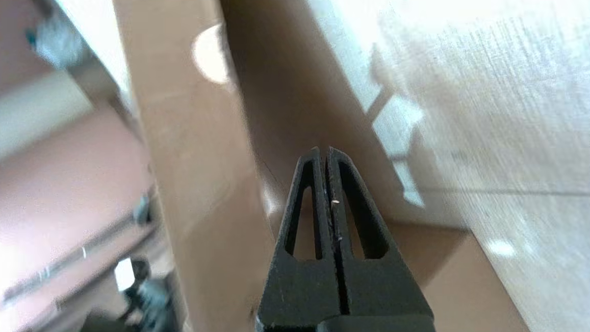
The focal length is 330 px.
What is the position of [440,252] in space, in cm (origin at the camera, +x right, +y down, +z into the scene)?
(9.1, 5.4, 20.2)

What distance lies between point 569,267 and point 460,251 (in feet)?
0.170

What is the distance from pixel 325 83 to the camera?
0.217m

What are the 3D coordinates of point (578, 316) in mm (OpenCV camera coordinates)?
(158, 84, 179)

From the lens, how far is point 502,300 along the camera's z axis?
0.209 metres

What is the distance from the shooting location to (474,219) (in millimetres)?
192

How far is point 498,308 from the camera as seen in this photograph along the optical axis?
21.0cm

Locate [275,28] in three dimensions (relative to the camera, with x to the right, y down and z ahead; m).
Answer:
(-0.013, -0.091, 0.218)

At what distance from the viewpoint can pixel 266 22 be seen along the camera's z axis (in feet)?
0.725

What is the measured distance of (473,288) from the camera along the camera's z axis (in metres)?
0.207

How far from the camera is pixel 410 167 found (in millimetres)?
206

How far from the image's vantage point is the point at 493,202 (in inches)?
6.85

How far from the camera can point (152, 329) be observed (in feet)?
1.448
